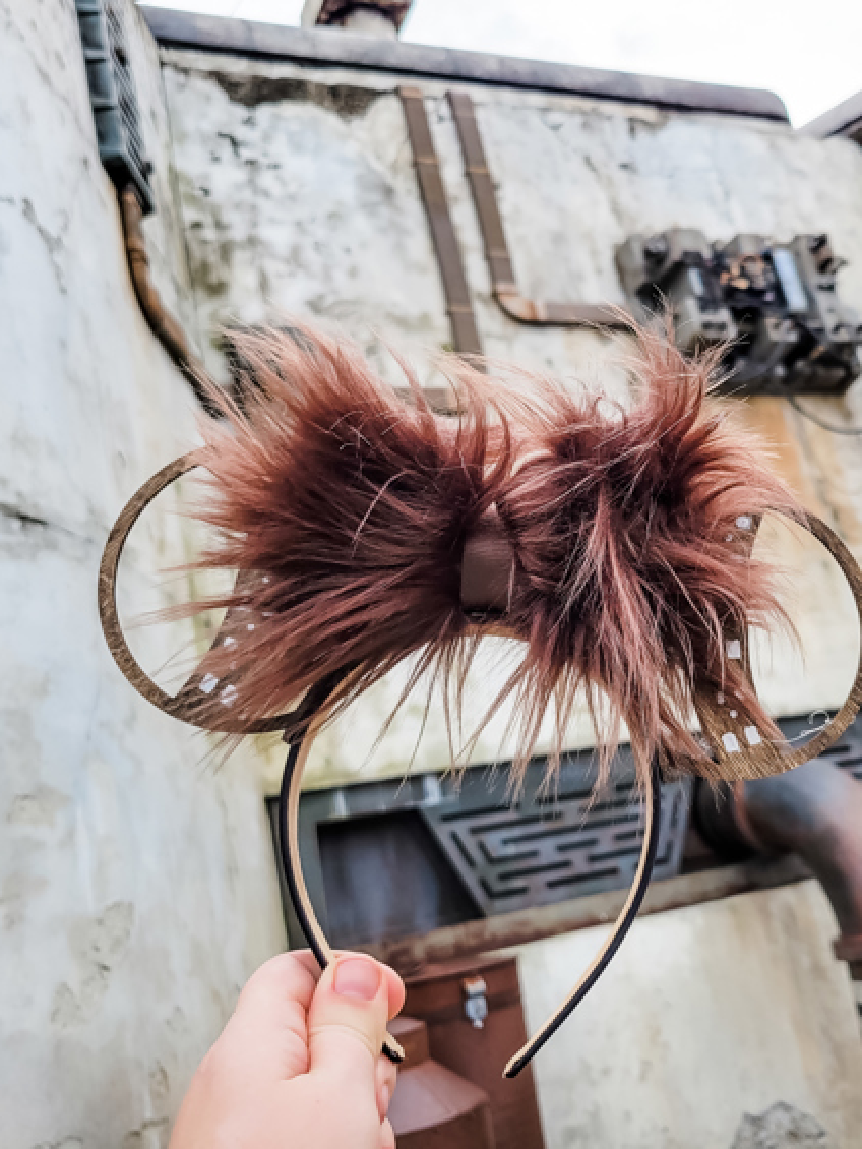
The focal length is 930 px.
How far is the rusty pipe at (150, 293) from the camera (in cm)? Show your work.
Edges: (126, 185), (206, 409)
Physical size ~ 40.7 cm
Size in pixels = sqrt((206 - 126)**2 + (409 - 185)**2) = 238 px
Distance = focal length * physical size / size in pixels = 930 * 40.7 / 238 = 159.0 cm
